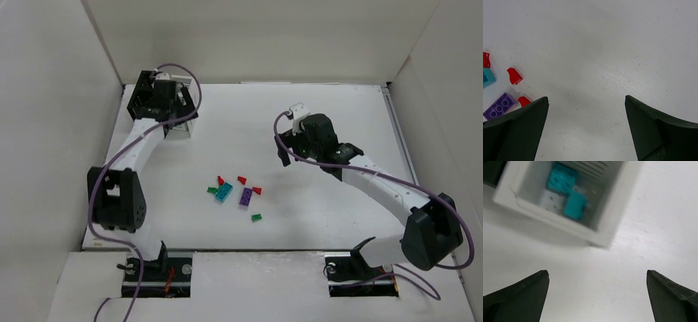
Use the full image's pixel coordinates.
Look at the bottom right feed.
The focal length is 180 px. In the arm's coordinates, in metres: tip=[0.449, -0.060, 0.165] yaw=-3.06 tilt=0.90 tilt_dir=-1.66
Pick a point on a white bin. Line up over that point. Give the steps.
White bin: pixel (560, 226)
Where the gripper would land: (580, 263)
Error right in the image ≈ -0.028 m
Error up in the image ≈ 0.040 m
Image right, in the arm's axes = (cos(yaw), sin(yaw)) = (cos(-3.06), sin(-3.06)) = (-0.997, -0.082)
Image up, in the arm's axes = (-sin(yaw), cos(yaw)) = (0.082, -0.997)
Move = error right * image right + error up * image up = -0.028 * (-0.997, -0.082) + 0.040 * (0.082, -0.997) = (0.031, -0.038) m
Target = tip + move = (0.449, -0.060) + (0.031, -0.038) = (0.480, -0.098) m
Distance to move = sqrt(0.031^2 + (-0.038)^2) = 0.049 m
Already lined up (within 0.02 m)? 0.049 >= 0.02, so no
